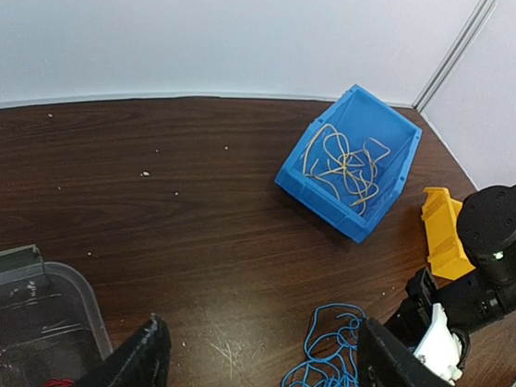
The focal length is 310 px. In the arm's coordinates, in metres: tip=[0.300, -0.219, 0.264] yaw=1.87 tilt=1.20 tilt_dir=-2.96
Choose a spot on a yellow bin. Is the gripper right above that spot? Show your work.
Yellow bin: pixel (450, 262)
Where the gripper would land: (195, 384)
Error right in the picture ≈ 0.361 m
Error up in the picture ≈ 0.157 m
Picture right, in the arm's axes = (cos(yaw), sin(yaw)) = (cos(1.87), sin(1.87)) = (-0.295, 0.956)
Picture up, in the arm's axes = (-sin(yaw), cos(yaw)) = (-0.956, -0.295)
Move = error right × picture right + error up × picture up = 0.361 × (-0.295, 0.956) + 0.157 × (-0.956, -0.295) = (-0.257, 0.299) m
Goal = tip + move = (0.300, -0.219) + (-0.257, 0.299) = (0.043, 0.080) m
Distance to move = √((-0.257)² + 0.299²) = 0.394 m
Lined up (within 0.02 m)? 0.394 ≥ 0.02, so no
